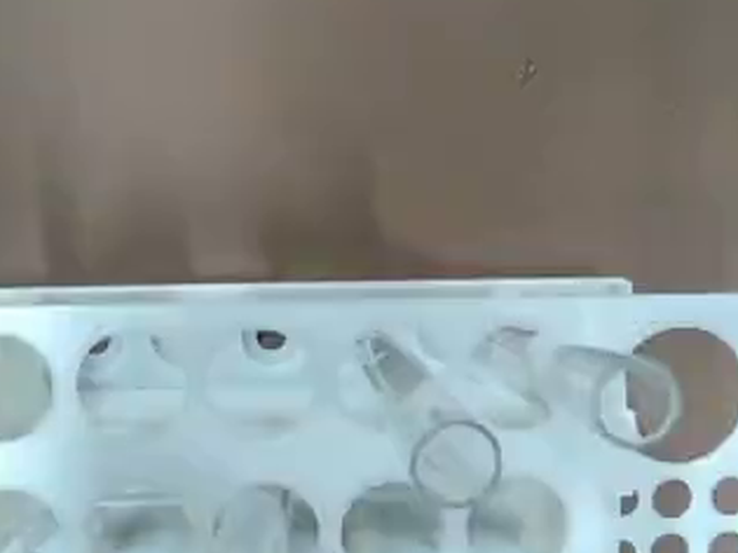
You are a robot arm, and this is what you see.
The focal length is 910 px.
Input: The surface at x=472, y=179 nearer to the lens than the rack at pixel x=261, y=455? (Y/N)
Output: N
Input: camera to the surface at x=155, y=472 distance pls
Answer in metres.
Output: Looks like 0.189 m.
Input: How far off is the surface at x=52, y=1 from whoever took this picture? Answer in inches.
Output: Roughly 10.9 in.
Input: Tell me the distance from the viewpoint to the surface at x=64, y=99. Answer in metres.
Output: 0.279 m from the camera.
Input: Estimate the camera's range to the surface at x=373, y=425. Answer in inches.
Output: 7.6 in.
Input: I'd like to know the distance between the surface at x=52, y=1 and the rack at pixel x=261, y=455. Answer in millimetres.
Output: Somewhere around 165 mm.
